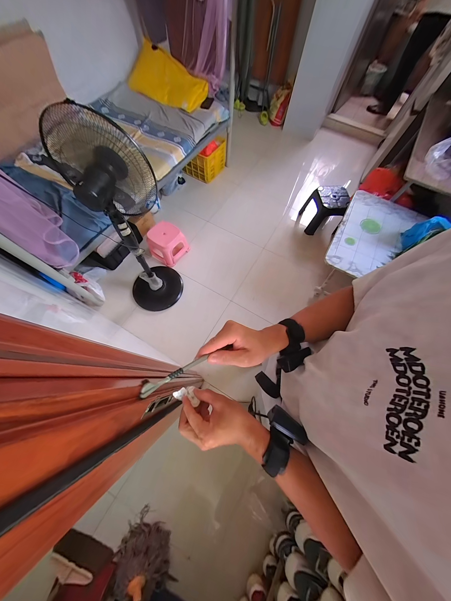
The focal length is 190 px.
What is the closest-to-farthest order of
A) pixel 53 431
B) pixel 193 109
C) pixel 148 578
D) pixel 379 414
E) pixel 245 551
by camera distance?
1. pixel 53 431
2. pixel 379 414
3. pixel 148 578
4. pixel 245 551
5. pixel 193 109

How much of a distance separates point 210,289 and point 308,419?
1.304m

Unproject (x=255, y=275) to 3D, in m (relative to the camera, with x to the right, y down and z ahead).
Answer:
(0.258, -0.212, 1.610)

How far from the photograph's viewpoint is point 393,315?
0.227 metres

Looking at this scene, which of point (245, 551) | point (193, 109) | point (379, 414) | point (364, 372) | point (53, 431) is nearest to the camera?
point (53, 431)

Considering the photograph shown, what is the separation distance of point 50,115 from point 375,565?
1.252m

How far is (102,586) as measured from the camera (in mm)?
987

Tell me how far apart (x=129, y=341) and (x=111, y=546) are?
111.2 cm

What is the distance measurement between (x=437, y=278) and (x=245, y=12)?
184.8 cm

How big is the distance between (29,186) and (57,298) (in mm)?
718

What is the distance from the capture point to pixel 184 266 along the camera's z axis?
160.4 centimetres

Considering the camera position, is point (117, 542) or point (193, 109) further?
point (193, 109)

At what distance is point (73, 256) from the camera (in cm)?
106.3

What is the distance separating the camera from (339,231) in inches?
44.93

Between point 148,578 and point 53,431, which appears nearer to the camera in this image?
point 53,431

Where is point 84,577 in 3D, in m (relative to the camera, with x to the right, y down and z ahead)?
(-0.692, 1.356, 0.930)

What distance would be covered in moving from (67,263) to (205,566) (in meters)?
1.824

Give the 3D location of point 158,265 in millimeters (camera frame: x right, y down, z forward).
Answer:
(-570, -303, 1619)

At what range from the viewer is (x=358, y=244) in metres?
1.102

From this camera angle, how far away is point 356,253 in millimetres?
1078

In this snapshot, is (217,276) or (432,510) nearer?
(432,510)

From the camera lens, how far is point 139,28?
4.709 ft

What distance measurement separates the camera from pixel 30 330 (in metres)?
0.151
